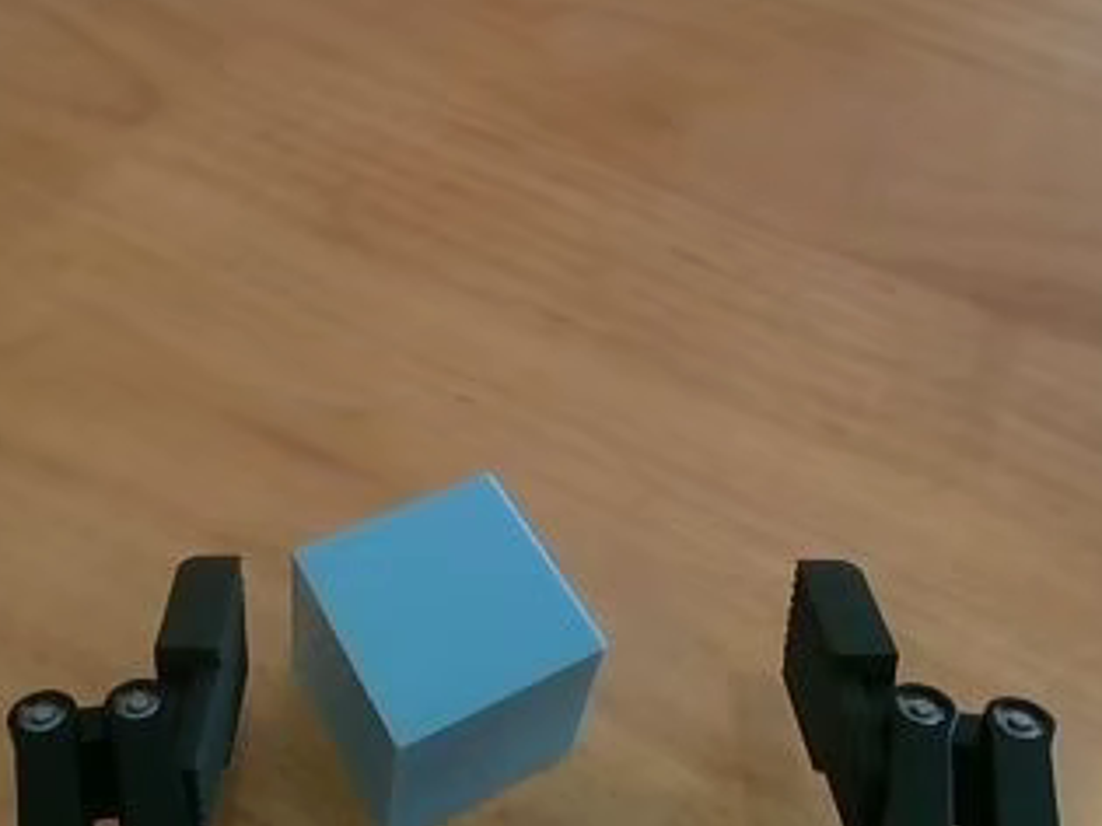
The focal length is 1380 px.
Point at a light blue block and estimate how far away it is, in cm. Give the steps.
Location: (442, 638)
Endpoints: (376, 519), (516, 778)
Size in pixels = √((516 − 376)² + (778 − 519)²) = 294 px
Actual size ≈ 4.0 cm
Distance = focal length × actual size / size in pixels = 1380 × 4.0 / 294 = 18.8 cm
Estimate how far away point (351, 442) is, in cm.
22.9
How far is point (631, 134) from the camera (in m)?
0.288
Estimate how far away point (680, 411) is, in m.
0.238
